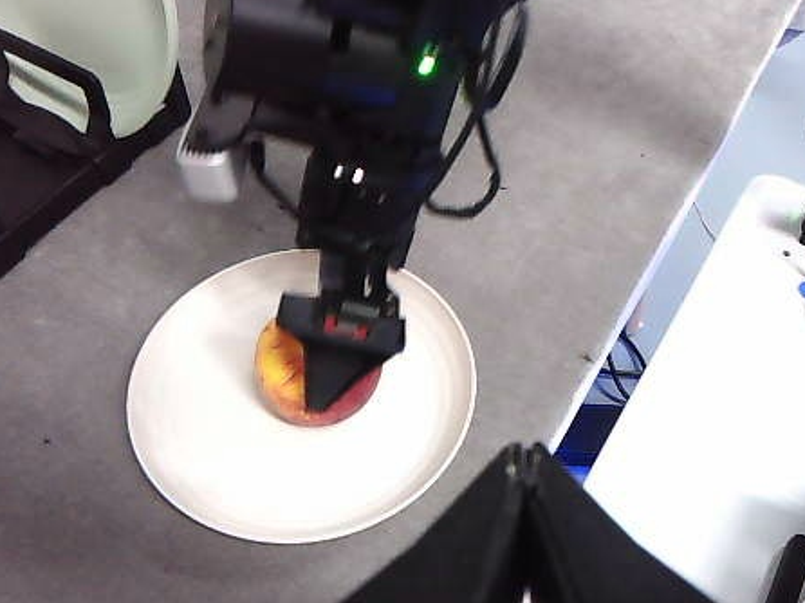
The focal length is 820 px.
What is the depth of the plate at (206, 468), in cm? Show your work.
Real size ≈ 20.4 cm
Edges: (133, 364), (464, 434)
Size in the image = √((464 − 133)² + (434 − 364)²) = 338 px
Distance from the camera = focal length × real size / size in the image = 820 × 20.4 / 338 = 49.5 cm
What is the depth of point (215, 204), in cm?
59.1
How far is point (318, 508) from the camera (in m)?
0.470
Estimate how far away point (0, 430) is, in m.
0.482
